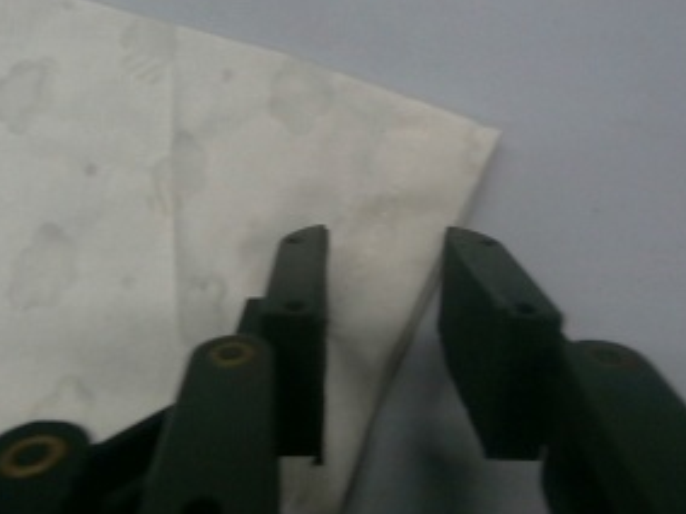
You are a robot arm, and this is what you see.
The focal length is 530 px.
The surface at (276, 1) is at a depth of 12.4 cm.
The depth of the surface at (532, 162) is 11.5 cm.
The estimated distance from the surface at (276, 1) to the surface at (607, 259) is 9.6 cm.
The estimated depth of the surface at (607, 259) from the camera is 11.1 cm.
